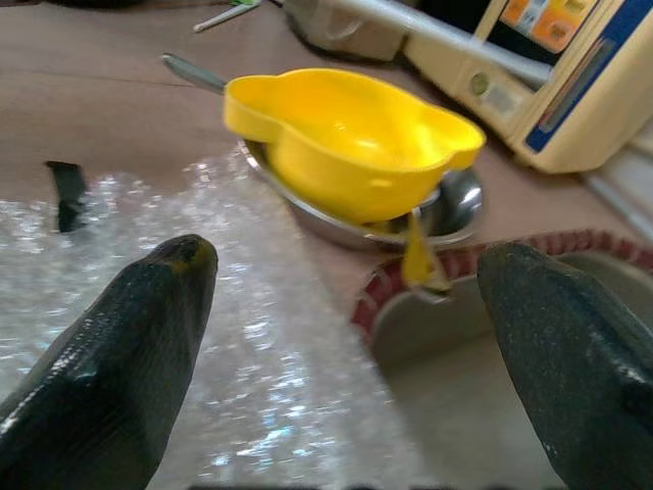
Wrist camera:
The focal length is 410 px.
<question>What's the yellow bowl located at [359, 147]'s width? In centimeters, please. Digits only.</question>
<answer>11.8</answer>
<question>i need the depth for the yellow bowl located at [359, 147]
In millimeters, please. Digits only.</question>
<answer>267</answer>
